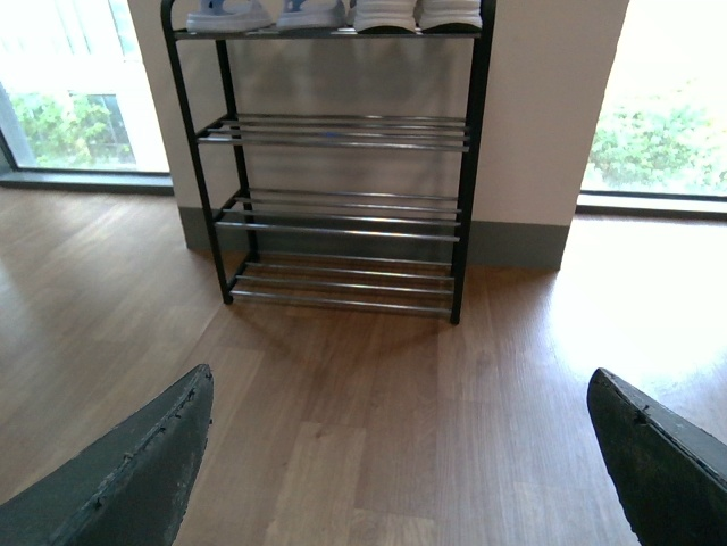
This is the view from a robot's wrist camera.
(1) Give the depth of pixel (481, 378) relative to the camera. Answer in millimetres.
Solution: 808 millimetres.
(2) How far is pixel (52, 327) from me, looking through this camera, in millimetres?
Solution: 949 millimetres.
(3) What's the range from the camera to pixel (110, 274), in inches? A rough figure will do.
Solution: 44 inches.
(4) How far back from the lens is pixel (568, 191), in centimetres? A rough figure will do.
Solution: 102 centimetres.
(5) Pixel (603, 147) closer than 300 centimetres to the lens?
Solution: Yes.
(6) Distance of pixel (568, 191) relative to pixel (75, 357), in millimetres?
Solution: 1088 millimetres.
